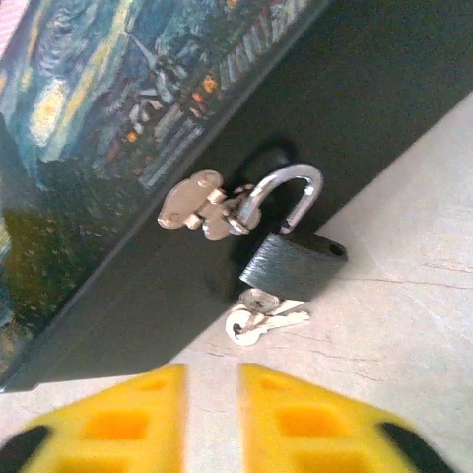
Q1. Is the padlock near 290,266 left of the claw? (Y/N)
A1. N

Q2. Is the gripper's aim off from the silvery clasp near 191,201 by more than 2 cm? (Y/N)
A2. Y

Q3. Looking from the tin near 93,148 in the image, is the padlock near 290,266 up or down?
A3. Down

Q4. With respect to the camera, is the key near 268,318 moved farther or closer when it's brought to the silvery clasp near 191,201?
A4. Closer

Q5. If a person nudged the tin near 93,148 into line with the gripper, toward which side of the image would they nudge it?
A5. Right

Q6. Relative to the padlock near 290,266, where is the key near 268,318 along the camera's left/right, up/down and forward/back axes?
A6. Left: 0.2 cm, down: 2.6 cm, forward: 3.5 cm

